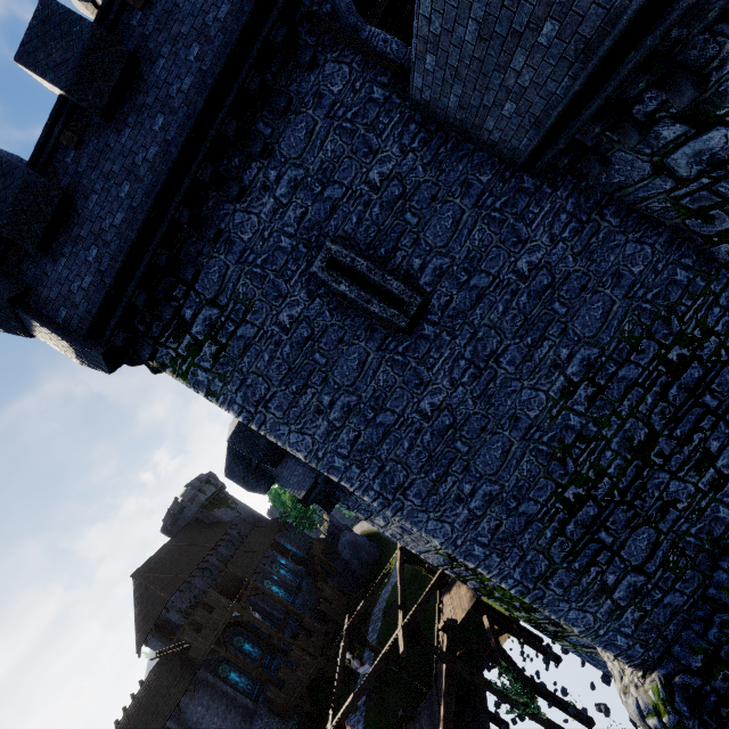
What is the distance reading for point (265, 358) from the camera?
316 inches

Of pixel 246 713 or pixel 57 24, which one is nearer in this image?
pixel 57 24

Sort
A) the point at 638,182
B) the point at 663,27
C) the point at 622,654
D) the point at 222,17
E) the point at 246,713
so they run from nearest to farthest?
1. the point at 663,27
2. the point at 638,182
3. the point at 222,17
4. the point at 622,654
5. the point at 246,713

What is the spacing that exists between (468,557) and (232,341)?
7.12m

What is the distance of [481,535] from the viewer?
314 inches

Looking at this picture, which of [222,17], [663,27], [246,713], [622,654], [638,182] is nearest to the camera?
[663,27]

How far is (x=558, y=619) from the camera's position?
320 inches

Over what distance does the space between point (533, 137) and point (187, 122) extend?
21.6 feet

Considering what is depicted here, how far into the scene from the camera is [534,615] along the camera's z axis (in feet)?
44.0

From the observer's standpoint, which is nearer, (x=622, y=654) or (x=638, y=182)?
(x=638, y=182)

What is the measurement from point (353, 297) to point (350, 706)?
18.6m

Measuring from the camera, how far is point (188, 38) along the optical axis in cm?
714

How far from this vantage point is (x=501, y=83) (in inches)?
218

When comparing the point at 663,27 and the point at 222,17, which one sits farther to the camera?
the point at 222,17

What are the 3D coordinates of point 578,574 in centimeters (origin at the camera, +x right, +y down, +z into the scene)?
(462, 454, 788)

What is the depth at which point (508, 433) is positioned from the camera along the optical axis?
25.4 ft

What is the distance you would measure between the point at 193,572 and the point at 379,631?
927 inches

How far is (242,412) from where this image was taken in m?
8.27

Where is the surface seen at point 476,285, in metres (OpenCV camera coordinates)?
(2.33, -1.64, 7.55)

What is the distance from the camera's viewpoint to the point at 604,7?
12.6ft

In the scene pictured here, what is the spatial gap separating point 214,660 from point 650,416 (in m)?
39.3

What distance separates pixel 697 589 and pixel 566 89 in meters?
9.91

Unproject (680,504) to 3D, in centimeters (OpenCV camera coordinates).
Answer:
(658, 291, 759)
